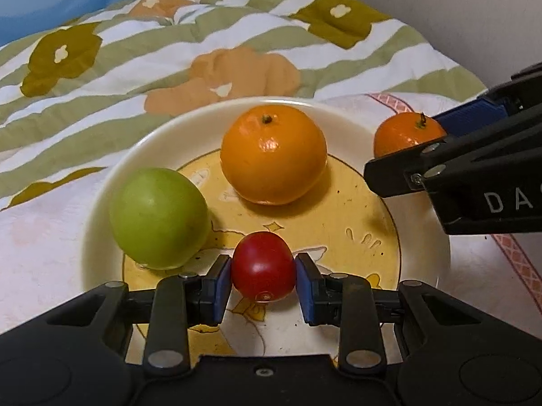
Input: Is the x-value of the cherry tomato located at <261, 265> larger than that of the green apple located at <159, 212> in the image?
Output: yes
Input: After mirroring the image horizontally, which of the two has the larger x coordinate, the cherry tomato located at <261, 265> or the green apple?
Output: the green apple
